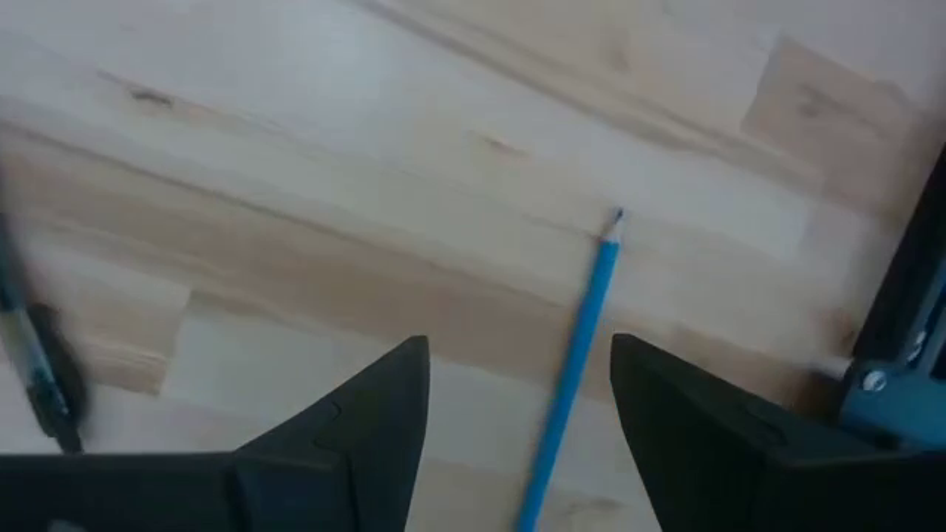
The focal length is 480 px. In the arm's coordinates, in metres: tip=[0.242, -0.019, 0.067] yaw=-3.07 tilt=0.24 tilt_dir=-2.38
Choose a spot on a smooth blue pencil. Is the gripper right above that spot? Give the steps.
Smooth blue pencil: pixel (593, 303)
Going straight down, the gripper lands at: (463, 273)
Offset right in the image ≈ 0.055 m
Offset up in the image ≈ -0.015 m
Image right, in the arm's axes = (cos(yaw), sin(yaw)) = (cos(-3.07), sin(-3.07)) = (-0.997, -0.072)
Image up, in the arm's axes = (-sin(yaw), cos(yaw)) = (0.072, -0.997)
Move = offset right × image right + offset up × image up = 0.055 × (-0.997, -0.072) + (-0.015) × (0.072, -0.997) = (-0.056, 0.011) m
Target = tip + move = (0.242, -0.019) + (-0.056, 0.011) = (0.186, -0.008) m
Length of the move = √((-0.056)² + 0.011²) = 0.057 m
Lined up (within 0.02 m)? 0.057 ≥ 0.02, so no
